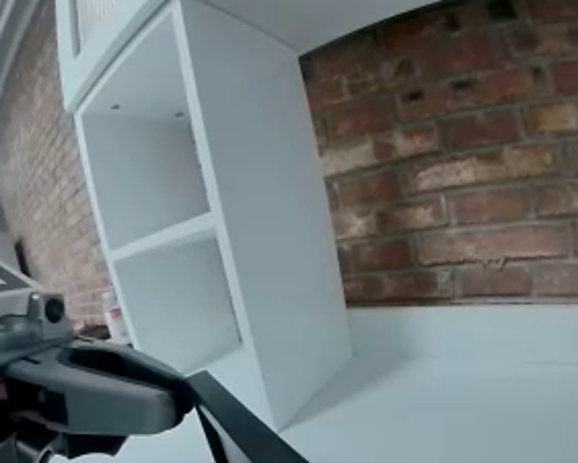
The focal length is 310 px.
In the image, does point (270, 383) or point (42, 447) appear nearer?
point (42, 447)

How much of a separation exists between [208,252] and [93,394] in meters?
0.50

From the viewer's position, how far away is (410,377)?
38.3 centimetres

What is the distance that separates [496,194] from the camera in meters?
0.44

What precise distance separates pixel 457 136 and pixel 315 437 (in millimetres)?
479

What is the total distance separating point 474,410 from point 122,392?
35.3cm

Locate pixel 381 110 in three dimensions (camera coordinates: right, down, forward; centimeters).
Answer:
(15.4, -21.0, 53.0)

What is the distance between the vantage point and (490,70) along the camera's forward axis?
43.1cm

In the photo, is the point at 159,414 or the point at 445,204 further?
the point at 445,204

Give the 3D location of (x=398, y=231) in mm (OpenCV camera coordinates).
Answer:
(188, -5, 533)

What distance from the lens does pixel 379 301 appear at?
55.9cm

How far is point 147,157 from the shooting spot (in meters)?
0.56

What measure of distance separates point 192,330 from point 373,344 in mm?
340

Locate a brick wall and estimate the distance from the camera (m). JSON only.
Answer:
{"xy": [546, 147], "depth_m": 0.398}

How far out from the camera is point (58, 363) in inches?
5.88

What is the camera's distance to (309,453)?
26.6cm

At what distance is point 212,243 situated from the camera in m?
0.64

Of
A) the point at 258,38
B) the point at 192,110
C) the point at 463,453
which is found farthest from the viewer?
the point at 258,38
